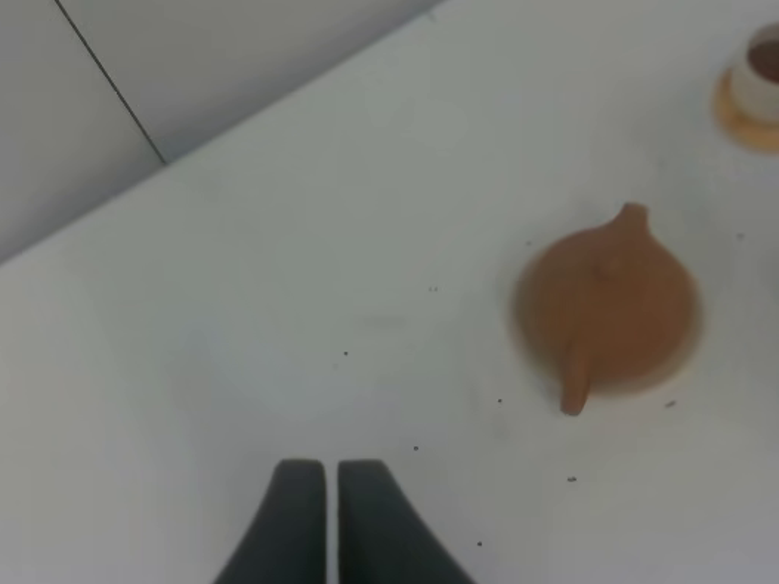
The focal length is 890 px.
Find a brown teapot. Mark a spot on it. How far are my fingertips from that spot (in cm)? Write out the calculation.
Where the fingertips would meet: pixel (337, 481), depth: about 12.4 cm
Brown teapot: pixel (608, 305), depth: about 49.9 cm
Ahead = object depth - fingertip depth = 49.9 - 12.4 = 37.5 cm
Right of the fingertips: about 16.0 cm
Down from the fingertips: about -0.7 cm
Total distance = sqrt(ahead^2 + right^2 + down^2) = sqrt(37.5^2 + 16.0^2 + (-0.7)^2) = 40.8 cm
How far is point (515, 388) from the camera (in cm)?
53.8
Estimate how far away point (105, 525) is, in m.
0.56
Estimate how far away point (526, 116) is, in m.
0.61
